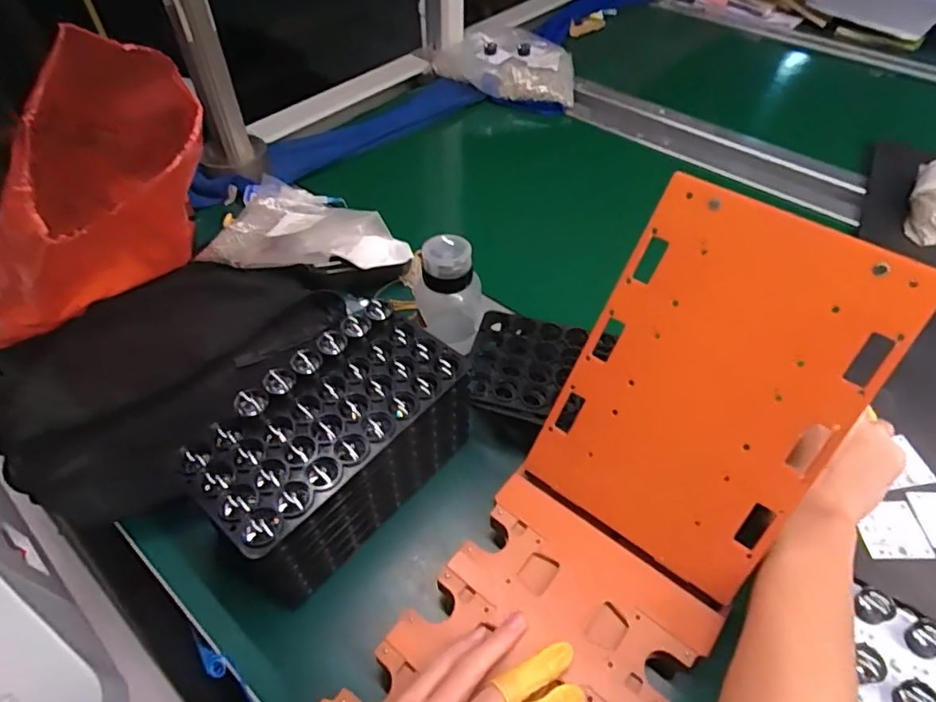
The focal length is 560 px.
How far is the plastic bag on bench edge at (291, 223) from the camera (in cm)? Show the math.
Endpoints: (195, 258), (413, 256)
Actual span ≈ 25.4 cm
Span in pixels = √((413 − 195)² + (258 − 256)²) = 218 px
Depth = focal length × actual span / span in pixels = 560 × 25.4 / 218 = 65.2 cm
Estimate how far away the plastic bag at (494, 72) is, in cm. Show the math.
Endpoints: (431, 59), (574, 77)
Actual span ≈ 24.2 cm
Span in pixels = √((574 − 431)² + (77 − 59)²) = 144 px
Depth = focal length × actual span / span in pixels = 560 × 24.2 / 144 = 94.1 cm
